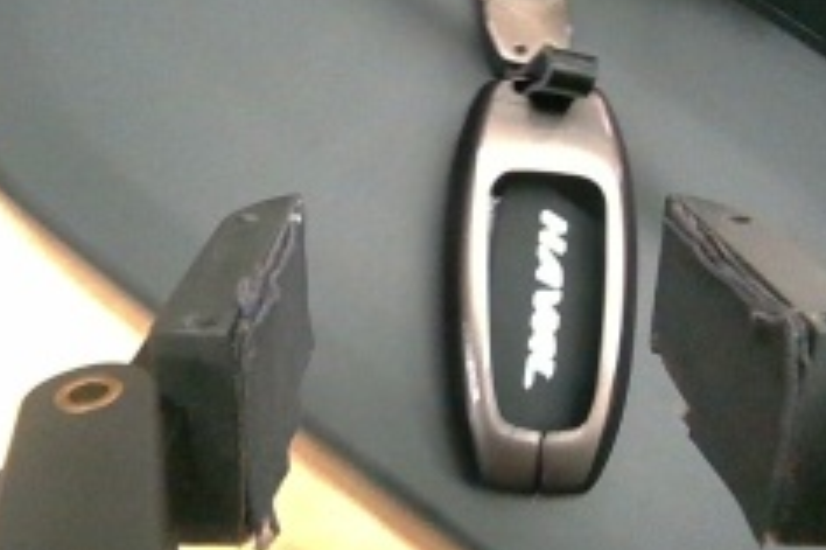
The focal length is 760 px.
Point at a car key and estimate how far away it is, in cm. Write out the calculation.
Position in the image: (540, 201)
Edges: (453, 206), (628, 206)
Size in pixels = 628 - 453 = 175 px
Actual size ≈ 3.7 cm
Distance = focal length * actual size / size in pixels = 760 * 3.7 / 175 = 16.1 cm
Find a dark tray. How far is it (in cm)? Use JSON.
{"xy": [180, 8], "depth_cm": 18.6}
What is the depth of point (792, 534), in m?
0.074
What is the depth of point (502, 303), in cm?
16.0
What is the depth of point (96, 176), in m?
0.174
